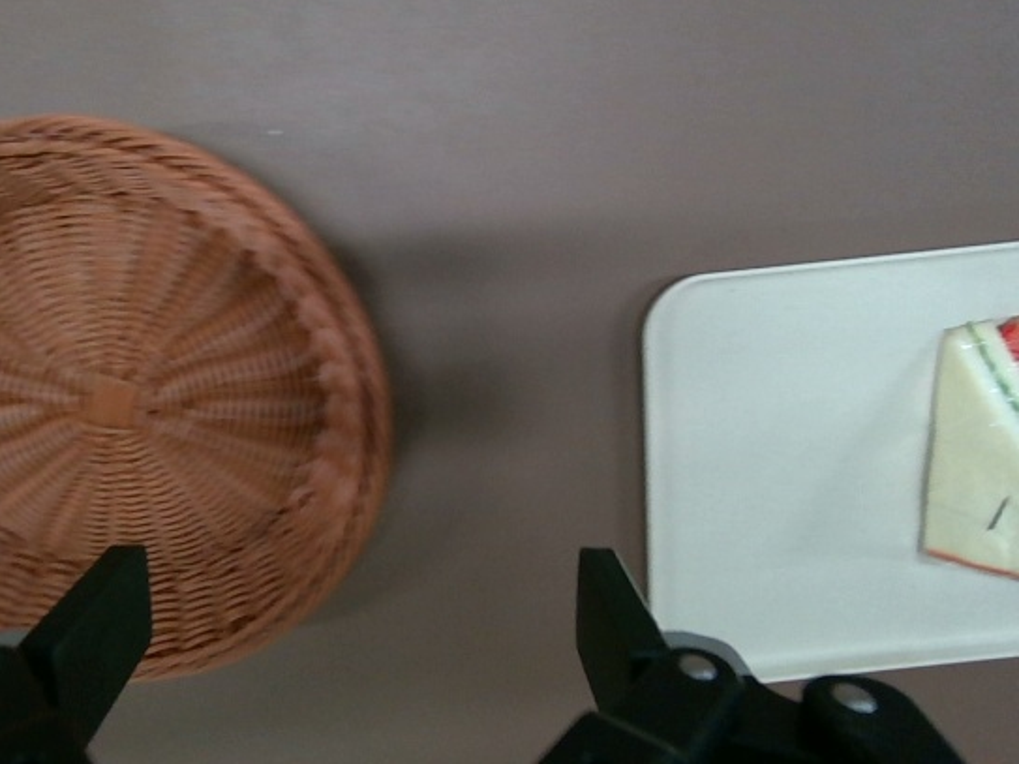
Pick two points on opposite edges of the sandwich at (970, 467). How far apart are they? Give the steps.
True size ≈ 13.6 cm
Opposite edges: (970, 323), (970, 565)
Apparent size = 565 − 323 = 242 px
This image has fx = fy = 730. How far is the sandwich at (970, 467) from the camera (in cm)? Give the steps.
Depth = focal length × true size / apparent size = 730 × 13.6 / 242 = 41.0 cm
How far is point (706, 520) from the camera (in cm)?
43.3
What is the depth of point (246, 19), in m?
0.361
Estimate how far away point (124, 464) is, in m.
0.404
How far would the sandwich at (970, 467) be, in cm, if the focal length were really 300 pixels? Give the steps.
Depth = focal length × true size / apparent size = 300 × 13.6 / 242 = 16.9 cm
